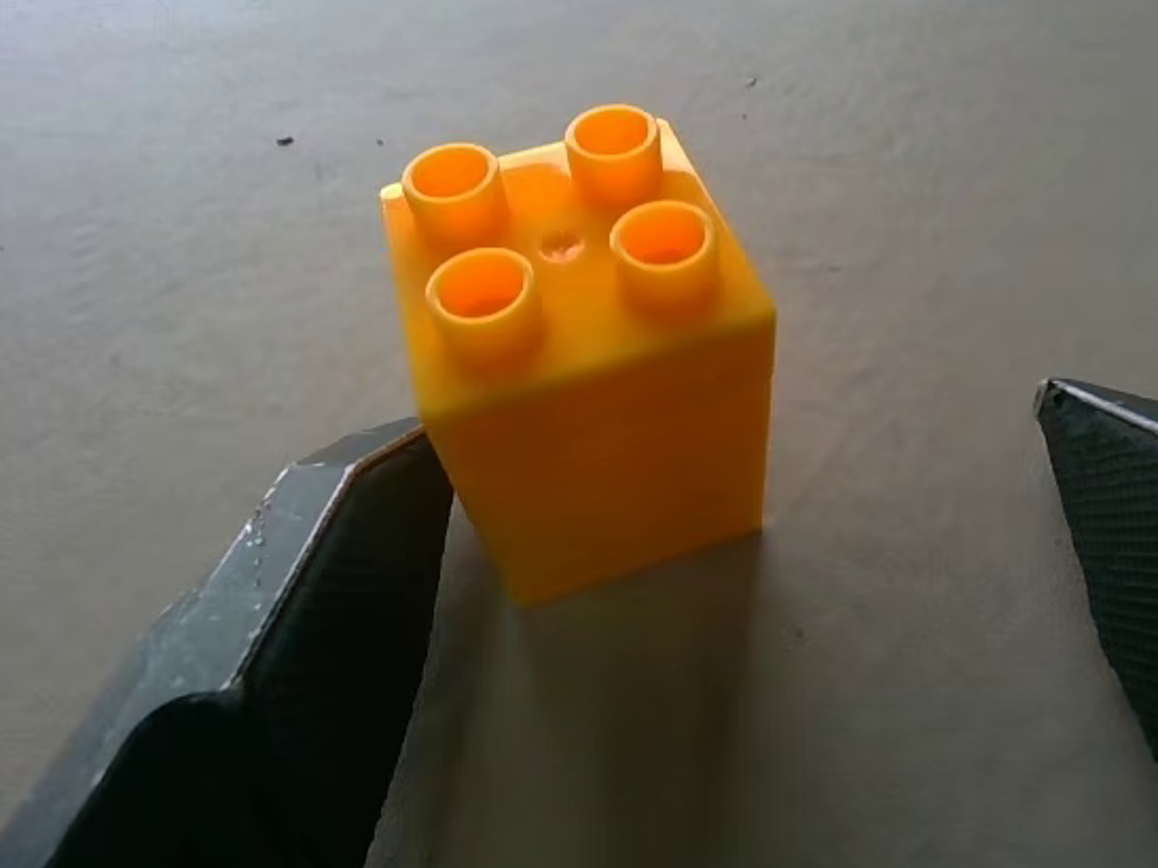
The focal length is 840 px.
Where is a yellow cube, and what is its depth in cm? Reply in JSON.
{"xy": [589, 314], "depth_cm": 7.5}
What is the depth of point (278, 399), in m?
0.122
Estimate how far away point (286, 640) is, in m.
0.061
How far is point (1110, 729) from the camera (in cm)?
8.6
